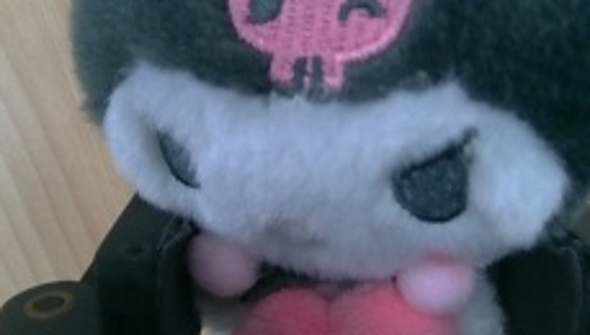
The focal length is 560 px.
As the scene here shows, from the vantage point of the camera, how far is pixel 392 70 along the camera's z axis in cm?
6.2

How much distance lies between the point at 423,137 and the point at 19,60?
22.9cm

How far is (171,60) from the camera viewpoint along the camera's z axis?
2.57 inches

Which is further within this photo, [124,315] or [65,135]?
[65,135]

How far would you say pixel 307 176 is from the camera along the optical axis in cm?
6.7

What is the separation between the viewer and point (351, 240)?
0.07 meters

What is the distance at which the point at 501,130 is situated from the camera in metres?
0.06

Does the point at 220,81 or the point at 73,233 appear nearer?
the point at 220,81

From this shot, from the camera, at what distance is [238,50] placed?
0.06 metres

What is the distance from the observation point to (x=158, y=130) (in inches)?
2.75

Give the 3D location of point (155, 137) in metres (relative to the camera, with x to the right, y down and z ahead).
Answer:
(-0.018, -0.004, 0.071)

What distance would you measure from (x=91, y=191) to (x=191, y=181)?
0.633 ft

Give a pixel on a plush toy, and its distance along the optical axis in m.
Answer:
(356,117), 0.064 m

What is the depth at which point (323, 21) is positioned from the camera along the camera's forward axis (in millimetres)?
60

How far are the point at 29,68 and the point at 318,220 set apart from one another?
0.22m

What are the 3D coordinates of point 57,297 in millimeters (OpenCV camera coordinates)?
(-30, 16, 71)
